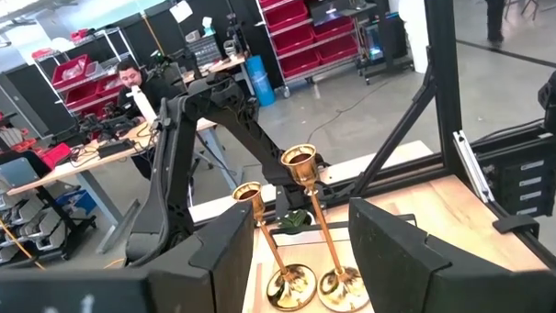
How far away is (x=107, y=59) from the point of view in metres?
4.689

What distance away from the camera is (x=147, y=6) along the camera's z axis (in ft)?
14.823

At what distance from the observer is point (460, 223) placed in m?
0.557

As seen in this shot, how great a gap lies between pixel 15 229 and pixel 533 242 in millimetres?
3363

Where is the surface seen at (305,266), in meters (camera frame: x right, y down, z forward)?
(0.036, 0.146, 0.390)

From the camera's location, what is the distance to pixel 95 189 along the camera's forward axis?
2.682m

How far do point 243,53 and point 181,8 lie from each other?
3.896ft

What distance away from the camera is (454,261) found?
6.1 centimetres

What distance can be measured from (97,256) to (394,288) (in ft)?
10.026

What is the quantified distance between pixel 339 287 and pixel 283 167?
0.323m

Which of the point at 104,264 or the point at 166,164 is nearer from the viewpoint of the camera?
the point at 166,164

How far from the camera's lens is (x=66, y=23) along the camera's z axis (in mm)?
4461

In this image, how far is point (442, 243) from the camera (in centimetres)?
6.9

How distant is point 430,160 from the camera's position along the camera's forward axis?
2.338ft

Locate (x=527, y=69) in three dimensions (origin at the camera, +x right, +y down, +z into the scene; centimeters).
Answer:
(248.5, -87.1, 296.6)

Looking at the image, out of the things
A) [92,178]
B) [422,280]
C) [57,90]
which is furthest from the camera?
[57,90]

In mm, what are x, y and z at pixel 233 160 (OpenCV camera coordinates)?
(-467, 39, 3151)

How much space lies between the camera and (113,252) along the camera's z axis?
2.508 metres

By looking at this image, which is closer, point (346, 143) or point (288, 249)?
point (288, 249)

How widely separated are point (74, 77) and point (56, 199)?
2623mm

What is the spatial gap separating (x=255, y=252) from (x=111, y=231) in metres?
2.572

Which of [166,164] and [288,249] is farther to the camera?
[288,249]

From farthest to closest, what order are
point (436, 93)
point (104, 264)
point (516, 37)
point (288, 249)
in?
point (516, 37) > point (104, 264) > point (436, 93) > point (288, 249)
